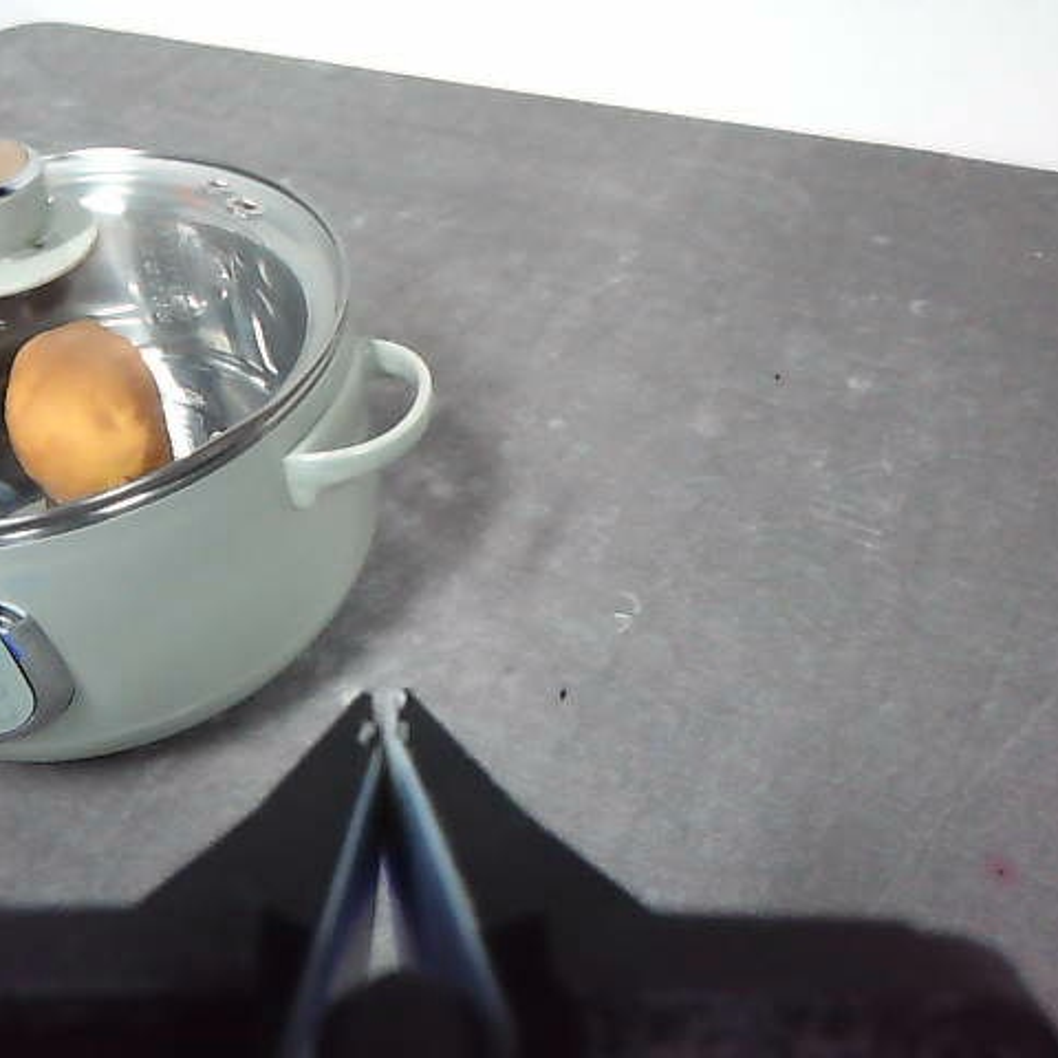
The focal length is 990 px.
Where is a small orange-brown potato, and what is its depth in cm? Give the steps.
Location: (87, 424)
Endpoints: (10, 432), (154, 384)
Span in the image = sqrt((154 - 10)**2 + (432 - 384)**2) = 152 px
Actual span ~ 5.9 cm
Depth = focal length * actual span / span in the image = 990 * 5.9 / 152 = 38.4 cm
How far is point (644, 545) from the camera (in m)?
0.453
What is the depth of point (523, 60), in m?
0.788
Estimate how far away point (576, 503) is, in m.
0.474
